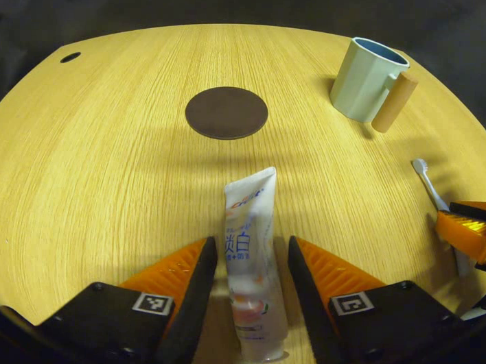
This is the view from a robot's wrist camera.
1. If the toothbrush at pixel (421, 169) were slid sideways to the nearer side edge of the photo, which edge would it reach, left or right?
A. right B. left
A.
2. If you guide a person facing the camera toward the toothbrush at pixel (421, 169) by clock directions, with 12 straight ahead, is it closer to 9 o'clock or 3 o'clock?
A. 3 o'clock B. 9 o'clock
B.
